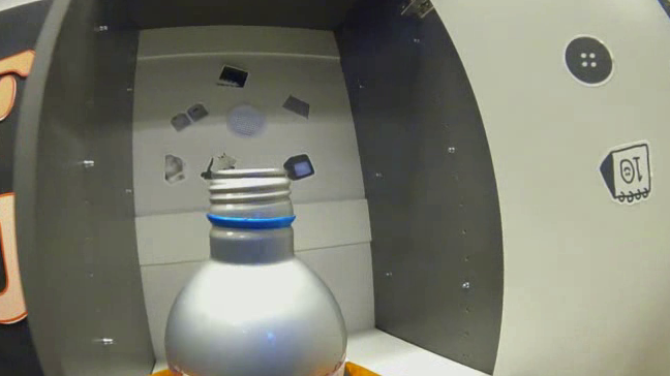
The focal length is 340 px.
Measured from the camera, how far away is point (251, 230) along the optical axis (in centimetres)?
9.3

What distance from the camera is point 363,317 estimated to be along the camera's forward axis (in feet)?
1.640

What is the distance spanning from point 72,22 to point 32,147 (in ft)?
0.401

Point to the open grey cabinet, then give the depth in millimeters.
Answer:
(84, 254), 181 millimeters

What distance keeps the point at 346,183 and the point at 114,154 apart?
345mm

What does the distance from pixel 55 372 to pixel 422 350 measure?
412mm

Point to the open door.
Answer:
(590, 254)

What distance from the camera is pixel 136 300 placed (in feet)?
1.077

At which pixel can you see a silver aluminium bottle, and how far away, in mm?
[254, 326], 82 mm

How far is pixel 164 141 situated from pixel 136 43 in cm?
21.6

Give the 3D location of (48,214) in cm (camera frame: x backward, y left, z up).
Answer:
(-13.2, 15.7, -1.3)

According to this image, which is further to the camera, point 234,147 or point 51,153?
point 234,147

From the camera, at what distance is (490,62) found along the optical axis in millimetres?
266

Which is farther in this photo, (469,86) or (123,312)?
(469,86)

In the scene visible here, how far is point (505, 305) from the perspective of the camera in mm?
267

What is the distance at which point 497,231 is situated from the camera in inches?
11.53

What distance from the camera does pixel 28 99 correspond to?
0.394ft

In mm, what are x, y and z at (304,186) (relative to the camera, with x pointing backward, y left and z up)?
(-498, 46, 3)

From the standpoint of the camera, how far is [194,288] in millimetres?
92
